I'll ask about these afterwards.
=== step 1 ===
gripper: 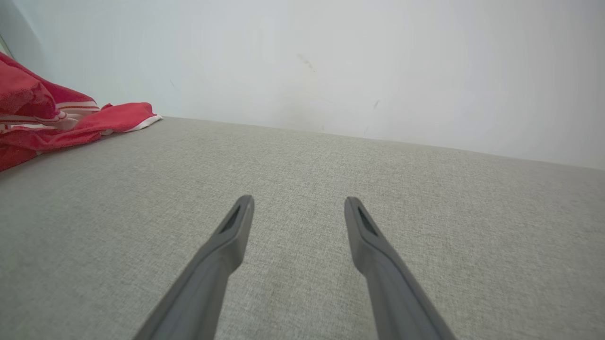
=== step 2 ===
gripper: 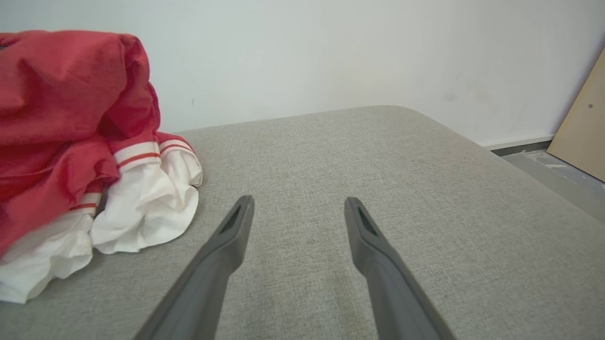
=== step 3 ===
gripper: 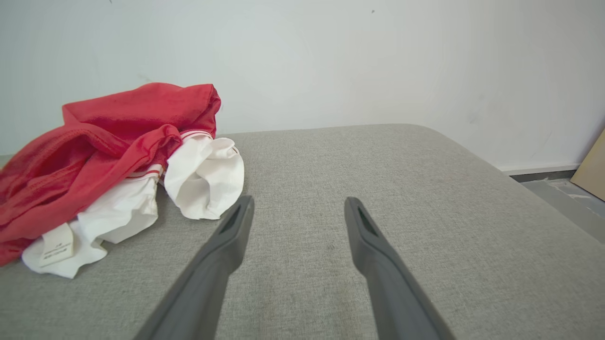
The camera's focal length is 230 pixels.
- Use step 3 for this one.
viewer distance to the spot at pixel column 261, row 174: 0.28 metres
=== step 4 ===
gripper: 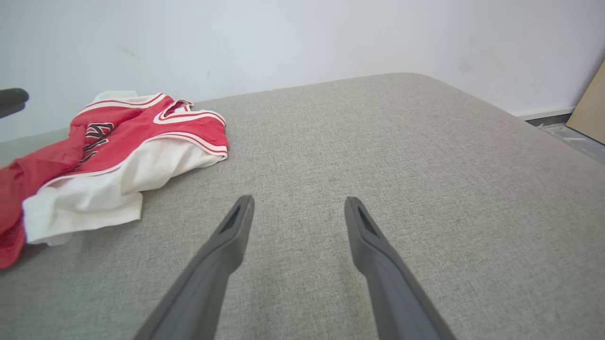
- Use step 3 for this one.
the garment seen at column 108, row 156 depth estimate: 0.21 metres
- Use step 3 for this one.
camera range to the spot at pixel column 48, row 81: 0.51 metres
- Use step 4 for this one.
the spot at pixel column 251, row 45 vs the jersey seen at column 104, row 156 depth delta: 0.35 metres
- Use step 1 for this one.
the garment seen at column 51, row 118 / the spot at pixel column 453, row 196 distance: 0.53 metres
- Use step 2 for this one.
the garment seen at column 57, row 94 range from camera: 0.14 metres
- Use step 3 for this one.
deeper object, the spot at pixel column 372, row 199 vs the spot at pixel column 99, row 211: the spot at pixel column 372, row 199
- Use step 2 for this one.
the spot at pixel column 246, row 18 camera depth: 0.48 metres
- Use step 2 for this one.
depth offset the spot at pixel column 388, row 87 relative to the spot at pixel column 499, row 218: 0.43 metres
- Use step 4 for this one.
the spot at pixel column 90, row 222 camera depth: 0.16 metres
